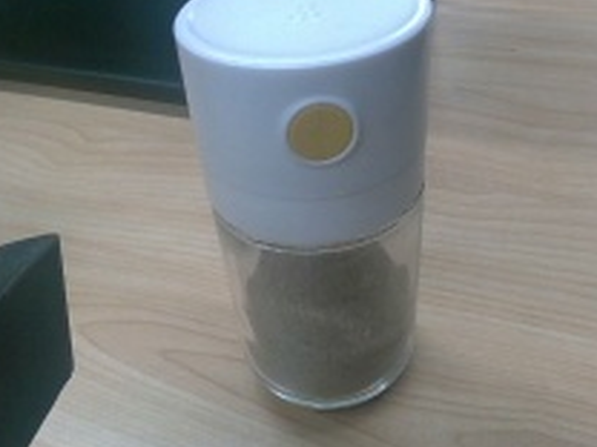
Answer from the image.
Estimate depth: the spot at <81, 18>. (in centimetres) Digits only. 52.1
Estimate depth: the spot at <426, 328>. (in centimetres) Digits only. 24.8
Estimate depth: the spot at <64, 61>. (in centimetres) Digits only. 45.7
